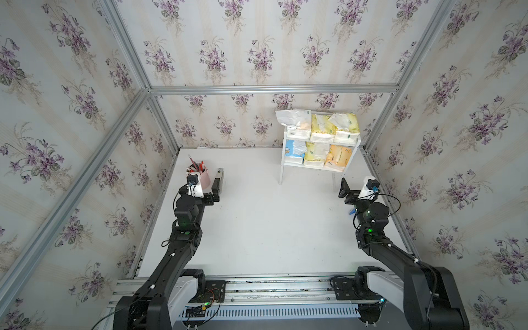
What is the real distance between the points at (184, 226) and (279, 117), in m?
0.526
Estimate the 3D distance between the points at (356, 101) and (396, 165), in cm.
38.4
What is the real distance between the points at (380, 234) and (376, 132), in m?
0.692
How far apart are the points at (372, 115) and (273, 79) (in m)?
0.574
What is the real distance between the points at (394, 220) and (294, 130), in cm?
65.9
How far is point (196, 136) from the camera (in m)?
1.199
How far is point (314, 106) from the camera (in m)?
1.066
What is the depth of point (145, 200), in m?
0.957
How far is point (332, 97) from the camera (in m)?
1.038
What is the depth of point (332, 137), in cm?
75.6
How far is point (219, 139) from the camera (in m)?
1.213
